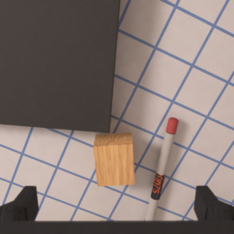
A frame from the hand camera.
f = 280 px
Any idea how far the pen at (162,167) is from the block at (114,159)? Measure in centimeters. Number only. 4.7
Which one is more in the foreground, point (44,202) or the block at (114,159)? block at (114,159)
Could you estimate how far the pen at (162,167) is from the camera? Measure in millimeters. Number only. 245
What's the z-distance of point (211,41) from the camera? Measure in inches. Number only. 8.5
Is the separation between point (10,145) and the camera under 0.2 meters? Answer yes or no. No
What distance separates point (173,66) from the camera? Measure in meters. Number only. 0.223
